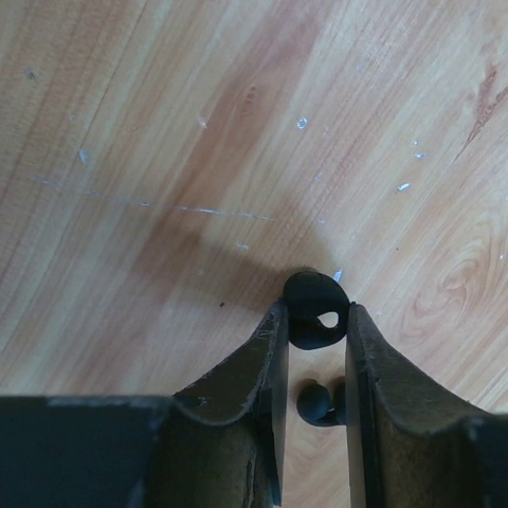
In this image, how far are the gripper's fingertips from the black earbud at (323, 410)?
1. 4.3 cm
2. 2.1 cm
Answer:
1.
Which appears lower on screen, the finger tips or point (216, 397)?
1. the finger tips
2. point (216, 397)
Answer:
2.
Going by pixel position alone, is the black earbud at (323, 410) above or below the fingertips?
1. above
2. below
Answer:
2.
